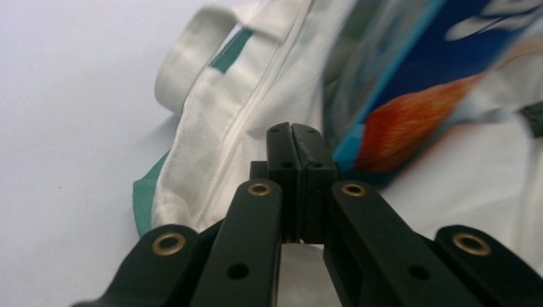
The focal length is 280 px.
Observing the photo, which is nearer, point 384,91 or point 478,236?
point 478,236

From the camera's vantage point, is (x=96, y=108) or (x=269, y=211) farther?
(x=96, y=108)

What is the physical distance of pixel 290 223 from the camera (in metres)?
0.089

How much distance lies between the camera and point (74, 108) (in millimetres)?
207

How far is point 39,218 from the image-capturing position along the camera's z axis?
0.164 meters

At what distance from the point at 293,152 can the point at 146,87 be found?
18.1 centimetres

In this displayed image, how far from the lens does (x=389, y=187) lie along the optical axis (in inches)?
6.99

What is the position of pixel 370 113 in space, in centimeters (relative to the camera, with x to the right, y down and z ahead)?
(4.1, -1.7, 11.5)

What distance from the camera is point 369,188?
0.078 m

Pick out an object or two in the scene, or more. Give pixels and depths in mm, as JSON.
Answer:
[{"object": "pouch", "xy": [442, 77], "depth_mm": 105}]

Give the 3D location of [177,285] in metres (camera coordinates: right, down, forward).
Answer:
(-0.018, 0.025, 0.051)

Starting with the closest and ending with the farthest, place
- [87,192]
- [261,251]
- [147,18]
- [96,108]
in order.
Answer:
[261,251], [87,192], [96,108], [147,18]

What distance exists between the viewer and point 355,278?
68 millimetres

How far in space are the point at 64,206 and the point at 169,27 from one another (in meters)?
0.189

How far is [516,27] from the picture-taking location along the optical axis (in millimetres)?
92

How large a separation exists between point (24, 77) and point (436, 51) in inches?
10.93

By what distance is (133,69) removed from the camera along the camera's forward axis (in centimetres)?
23.5

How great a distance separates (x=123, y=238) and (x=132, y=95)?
115 mm
